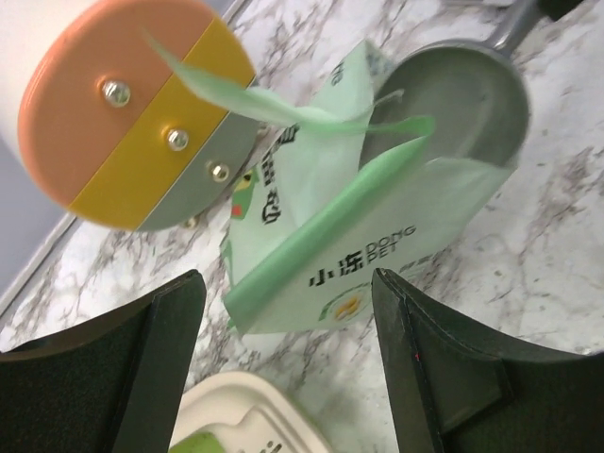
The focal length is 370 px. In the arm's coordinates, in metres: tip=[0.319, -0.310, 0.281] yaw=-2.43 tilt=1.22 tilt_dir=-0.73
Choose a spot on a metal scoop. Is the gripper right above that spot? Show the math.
Metal scoop: at (464, 82)
Spot straight below the gripper: (287, 277)
Offset right in the picture ≈ 0.085 m
Offset up in the picture ≈ 0.108 m
Picture right, in the arm's axes = (cos(yaw), sin(yaw)) = (cos(-2.43), sin(-2.43)) = (-0.757, -0.653)
Picture up, in the arm's axes = (-sin(yaw), cos(yaw)) = (0.653, -0.757)
Move = offset right · picture right + offset up · picture up = 0.085 · (-0.757, -0.653) + 0.108 · (0.653, -0.757) = (0.006, -0.137) m
Goal = tip + move = (0.319, -0.310) + (0.006, -0.137) = (0.325, -0.447) m
Distance to move = √(0.006² + (-0.137)²) = 0.137 m
Lined up (within 0.02 m)? 0.137 ≥ 0.02, so no
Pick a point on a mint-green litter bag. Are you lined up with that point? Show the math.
Mint-green litter bag: at (317, 222)
Spot straight below the gripper: (287, 277)
Offset right in the picture ≈ 0.015 m
Offset up in the picture ≈ 0.020 m
Picture right, in the arm's axes = (cos(yaw), sin(yaw)) = (cos(-2.43), sin(-2.43)) = (-0.757, -0.653)
Picture up, in the arm's axes = (-sin(yaw), cos(yaw)) = (0.653, -0.757)
Move = offset right · picture right + offset up · picture up = 0.015 · (-0.757, -0.653) + 0.020 · (0.653, -0.757) = (0.002, -0.025) m
Goal = tip + move = (0.319, -0.310) + (0.002, -0.025) = (0.321, -0.335) m
Distance to move = √(0.002² + (-0.025)²) = 0.025 m
Lined up (within 0.02 m)? 0.025 ≥ 0.02, so no
